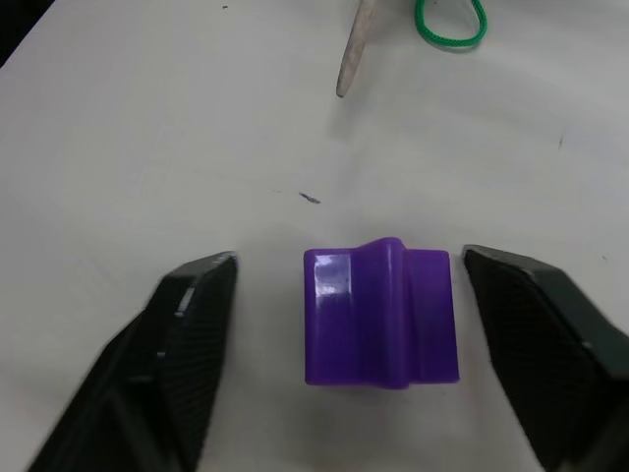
Kindly provide the distance between the point at (200, 188) and the point at (349, 357). [inches] Answer in JSON.
Answer:
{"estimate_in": 2.5}
Can you tell me whether the point at (423, 345) or the point at (289, 209) is closer to the camera? Answer in JSON.
Answer:
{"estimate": "point at (423, 345)"}
Could you tell me how far apart the point at (71, 297) and the purple block located at (382, 316) really are, in inches? Answer in JSON.
Answer:
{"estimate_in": 3.1}
What's the distance to the purple block located at (382, 316) from the camera position, in inches? Answer in JSON.
Answer:
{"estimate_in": 3.0}
Looking at this photo, what's the depth of the point at (349, 357), in inches? Answer in JSON.
Answer:
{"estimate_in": 3.2}
Which object lies further away from the lens, the point at (514, 275) or the point at (400, 170)? Answer in JSON.
Answer:
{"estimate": "point at (400, 170)"}
How far from the camera would you say the point at (200, 188) is, in inches? Answer in JSON.
Answer:
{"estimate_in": 4.3}
